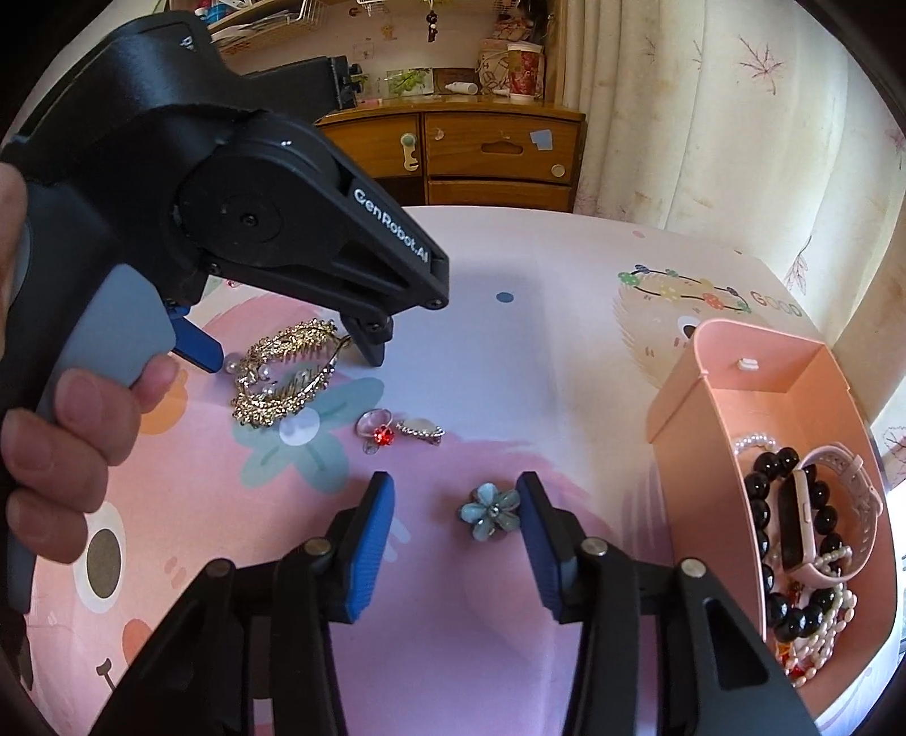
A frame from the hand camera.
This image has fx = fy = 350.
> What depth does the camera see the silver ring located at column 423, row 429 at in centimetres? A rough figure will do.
Somewhere near 14 cm.
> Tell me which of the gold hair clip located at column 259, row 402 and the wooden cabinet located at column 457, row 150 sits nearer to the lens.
The gold hair clip is closer.
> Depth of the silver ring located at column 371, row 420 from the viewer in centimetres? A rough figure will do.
Its depth is about 15 cm.
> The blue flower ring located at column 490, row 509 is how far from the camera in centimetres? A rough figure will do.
Estimated at 11 cm.
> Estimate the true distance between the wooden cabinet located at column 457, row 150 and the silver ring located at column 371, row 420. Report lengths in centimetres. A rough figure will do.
Just about 70 cm.
